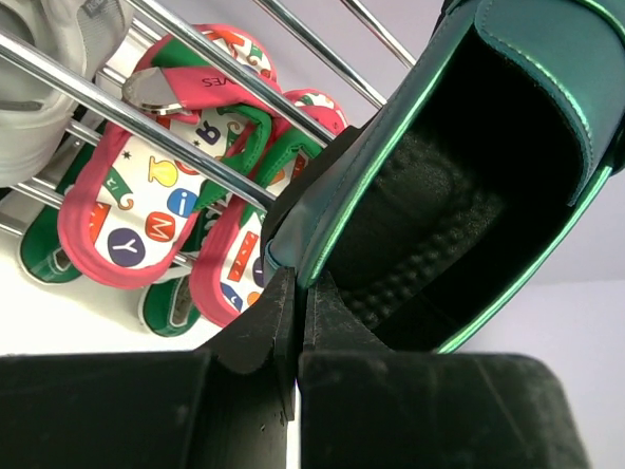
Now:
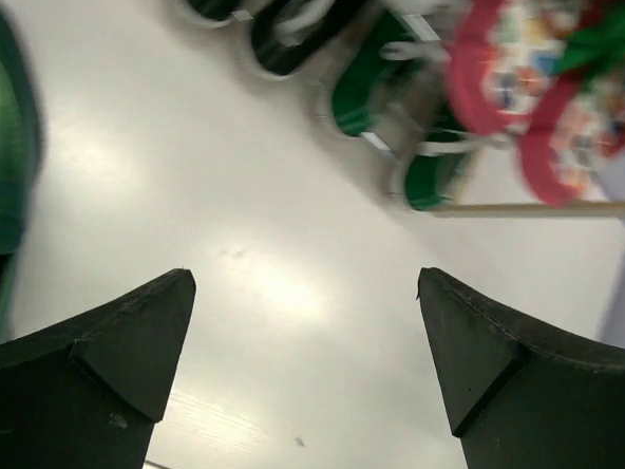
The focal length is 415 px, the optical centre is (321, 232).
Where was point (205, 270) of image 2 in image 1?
out of view
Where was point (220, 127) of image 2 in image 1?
out of view
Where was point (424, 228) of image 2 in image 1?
hidden
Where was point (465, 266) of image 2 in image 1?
hidden
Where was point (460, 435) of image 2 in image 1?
on the gripper
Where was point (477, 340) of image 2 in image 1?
on the gripper
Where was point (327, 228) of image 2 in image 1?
hidden
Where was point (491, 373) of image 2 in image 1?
on the gripper
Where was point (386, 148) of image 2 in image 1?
hidden
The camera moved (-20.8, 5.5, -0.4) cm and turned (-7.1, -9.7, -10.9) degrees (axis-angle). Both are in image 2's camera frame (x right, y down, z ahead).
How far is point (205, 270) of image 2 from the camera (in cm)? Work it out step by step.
Same point in image 1: out of view, so can't triangulate
Depth by eye: about 42.3 cm
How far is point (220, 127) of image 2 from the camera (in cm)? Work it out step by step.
Same point in image 1: out of view, so can't triangulate
Depth by eye: about 42.7 cm
